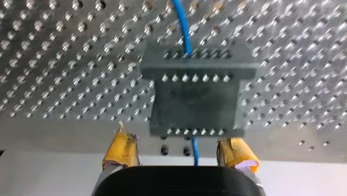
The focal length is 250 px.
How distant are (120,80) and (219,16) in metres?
0.12

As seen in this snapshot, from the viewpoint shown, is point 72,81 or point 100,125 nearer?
point 72,81

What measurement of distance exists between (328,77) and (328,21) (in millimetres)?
60

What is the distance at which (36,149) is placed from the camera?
0.34 metres

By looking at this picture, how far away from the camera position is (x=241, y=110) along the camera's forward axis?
0.28 metres

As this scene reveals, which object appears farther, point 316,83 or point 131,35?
point 316,83

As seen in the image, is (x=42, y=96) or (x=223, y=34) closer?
(x=223, y=34)

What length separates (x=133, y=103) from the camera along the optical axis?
0.28 meters

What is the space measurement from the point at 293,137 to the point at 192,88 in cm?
24.2

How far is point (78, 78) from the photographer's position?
26.0cm

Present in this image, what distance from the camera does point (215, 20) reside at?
0.707 feet

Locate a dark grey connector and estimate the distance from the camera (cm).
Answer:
(197, 94), 10.5 cm

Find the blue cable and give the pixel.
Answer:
(184, 28)

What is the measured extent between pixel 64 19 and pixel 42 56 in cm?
5.1

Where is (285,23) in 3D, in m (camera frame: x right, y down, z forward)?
(0.096, -0.071, 0.214)

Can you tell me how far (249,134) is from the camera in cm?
29.9

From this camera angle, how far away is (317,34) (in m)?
0.22

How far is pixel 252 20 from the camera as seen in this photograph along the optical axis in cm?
21.4

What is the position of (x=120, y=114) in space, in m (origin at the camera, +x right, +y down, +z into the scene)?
(-0.063, 0.012, 0.288)
